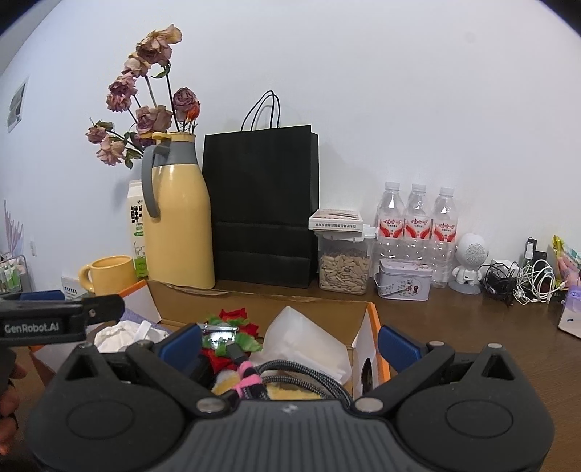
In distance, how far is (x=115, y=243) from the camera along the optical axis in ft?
2.716

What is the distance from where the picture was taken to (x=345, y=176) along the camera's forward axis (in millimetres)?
599

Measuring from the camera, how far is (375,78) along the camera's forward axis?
51.1 cm

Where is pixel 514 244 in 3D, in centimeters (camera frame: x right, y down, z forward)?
(58.4, -4.5, 52.5)

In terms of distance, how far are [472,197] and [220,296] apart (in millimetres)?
598

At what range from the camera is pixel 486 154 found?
1.615 feet

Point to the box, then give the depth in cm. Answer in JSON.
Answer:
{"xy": [254, 305], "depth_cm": 34.7}

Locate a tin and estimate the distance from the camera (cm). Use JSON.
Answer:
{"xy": [403, 281], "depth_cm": 48.9}

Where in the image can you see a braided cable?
(290, 366)

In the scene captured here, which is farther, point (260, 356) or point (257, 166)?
point (257, 166)

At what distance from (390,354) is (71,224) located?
4.203 ft

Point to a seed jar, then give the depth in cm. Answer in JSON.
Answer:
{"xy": [344, 265], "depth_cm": 51.7}

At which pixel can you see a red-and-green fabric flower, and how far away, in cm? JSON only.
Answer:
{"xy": [232, 315], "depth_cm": 24.4}

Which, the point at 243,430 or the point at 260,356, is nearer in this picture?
the point at 243,430

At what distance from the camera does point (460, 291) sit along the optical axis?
52.9cm

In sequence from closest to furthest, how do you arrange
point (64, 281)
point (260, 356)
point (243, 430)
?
1. point (243, 430)
2. point (260, 356)
3. point (64, 281)

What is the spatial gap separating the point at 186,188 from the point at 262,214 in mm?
168

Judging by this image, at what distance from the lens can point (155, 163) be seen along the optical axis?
0.432 m

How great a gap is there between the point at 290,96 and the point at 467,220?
52.6 centimetres

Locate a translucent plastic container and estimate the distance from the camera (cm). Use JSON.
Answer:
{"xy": [304, 341], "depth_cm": 24.7}

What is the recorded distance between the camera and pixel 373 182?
1.927 ft

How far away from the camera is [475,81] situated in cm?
44.0

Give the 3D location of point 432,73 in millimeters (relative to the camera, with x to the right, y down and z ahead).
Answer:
(343, -459, 468)
